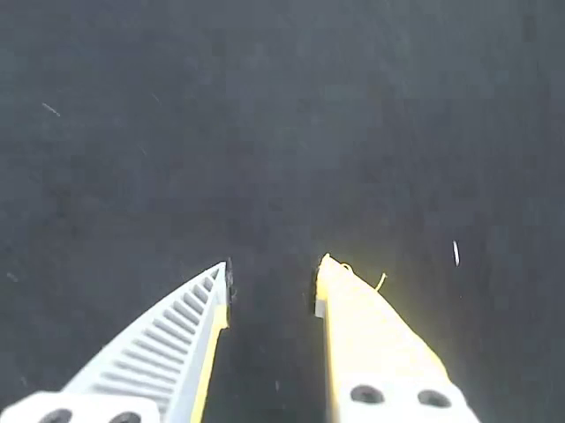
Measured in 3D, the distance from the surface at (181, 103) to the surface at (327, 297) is 16.5 cm.
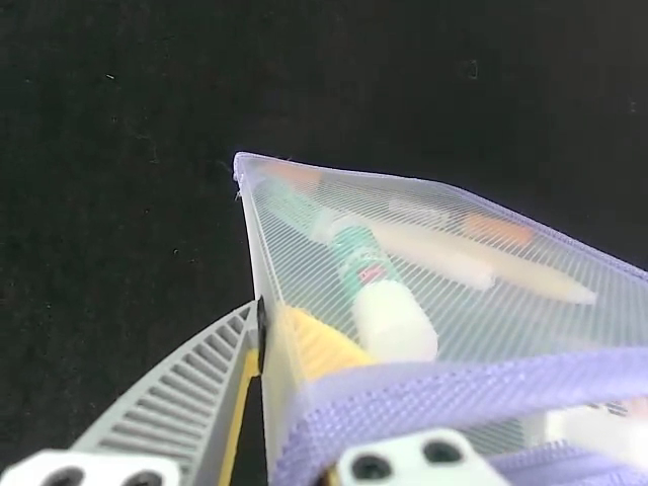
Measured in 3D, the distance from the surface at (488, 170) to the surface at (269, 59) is 18.3 cm.
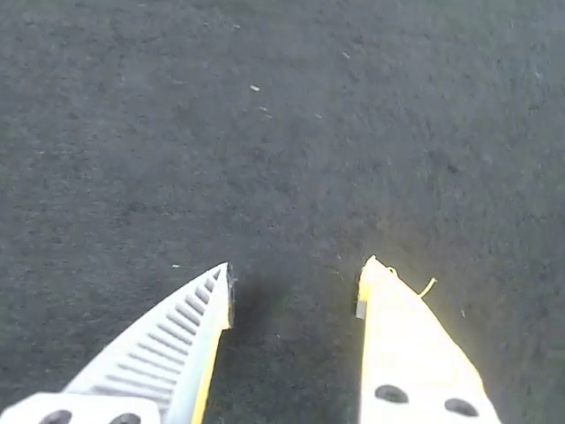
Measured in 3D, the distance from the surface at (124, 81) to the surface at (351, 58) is 10.3 cm.
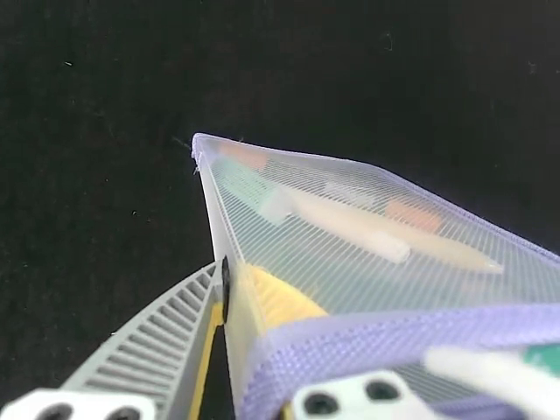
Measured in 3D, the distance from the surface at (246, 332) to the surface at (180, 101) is 24.6 cm.
